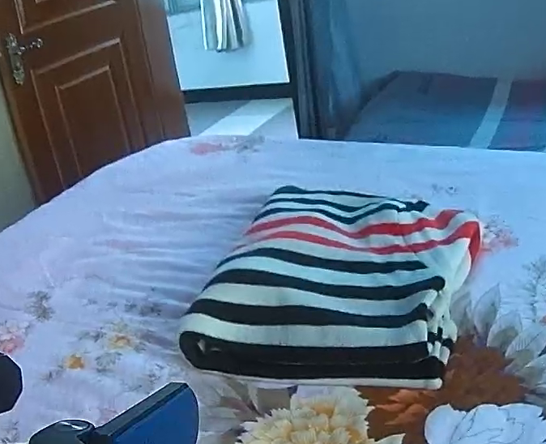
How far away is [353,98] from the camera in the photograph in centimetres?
212.7

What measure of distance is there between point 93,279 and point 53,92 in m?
1.88

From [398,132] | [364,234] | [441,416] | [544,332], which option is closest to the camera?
[441,416]

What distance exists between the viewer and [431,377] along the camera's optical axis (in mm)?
261

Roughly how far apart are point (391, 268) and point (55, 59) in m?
2.06

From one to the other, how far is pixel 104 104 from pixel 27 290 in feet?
6.61

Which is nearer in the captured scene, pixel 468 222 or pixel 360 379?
pixel 360 379

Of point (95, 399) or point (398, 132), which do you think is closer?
point (95, 399)

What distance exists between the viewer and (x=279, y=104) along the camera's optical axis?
140.79 inches

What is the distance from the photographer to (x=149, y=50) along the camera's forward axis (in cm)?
250.5

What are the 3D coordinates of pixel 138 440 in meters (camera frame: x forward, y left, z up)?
(0.104, 0.026, -0.039)

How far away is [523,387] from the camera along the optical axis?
0.828 feet

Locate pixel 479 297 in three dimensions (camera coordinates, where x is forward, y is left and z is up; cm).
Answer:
(32.2, -11.6, -4.3)

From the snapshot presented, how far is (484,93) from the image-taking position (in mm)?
1812

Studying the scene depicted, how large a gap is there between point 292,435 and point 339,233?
5.57 inches

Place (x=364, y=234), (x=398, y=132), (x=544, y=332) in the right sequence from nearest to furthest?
(x=544, y=332)
(x=364, y=234)
(x=398, y=132)

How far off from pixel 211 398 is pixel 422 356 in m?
0.10

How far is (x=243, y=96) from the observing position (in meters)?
3.82

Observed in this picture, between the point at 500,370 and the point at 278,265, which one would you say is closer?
the point at 500,370

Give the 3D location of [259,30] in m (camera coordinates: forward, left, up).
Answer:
(3.682, 0.116, 1.207)

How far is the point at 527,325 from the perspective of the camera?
0.29 meters

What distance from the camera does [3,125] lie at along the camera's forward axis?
198.6cm

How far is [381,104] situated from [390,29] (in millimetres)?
396
